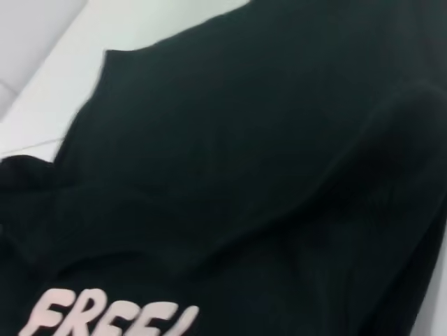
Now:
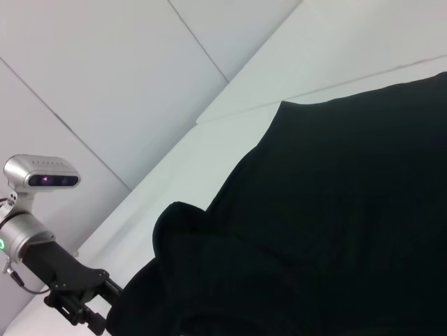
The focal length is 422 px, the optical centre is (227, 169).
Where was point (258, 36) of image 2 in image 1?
[50, 32]
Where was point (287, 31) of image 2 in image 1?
[86, 26]
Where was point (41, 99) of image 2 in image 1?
out of view
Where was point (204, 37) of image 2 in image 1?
out of view
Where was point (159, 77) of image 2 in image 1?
out of view
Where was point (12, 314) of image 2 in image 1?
out of view
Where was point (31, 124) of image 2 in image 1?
out of view
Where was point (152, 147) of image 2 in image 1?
out of view
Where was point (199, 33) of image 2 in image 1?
out of view
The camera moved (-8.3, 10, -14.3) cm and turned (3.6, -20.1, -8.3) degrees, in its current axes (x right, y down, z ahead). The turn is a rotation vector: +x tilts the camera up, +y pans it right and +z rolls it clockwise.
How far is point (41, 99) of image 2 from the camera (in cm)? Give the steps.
Same point in image 1: out of view, so can't triangulate
Depth ≈ 90.2 cm
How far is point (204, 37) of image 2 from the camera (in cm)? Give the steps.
Same point in image 1: out of view, so can't triangulate
Depth ≈ 109.7 cm
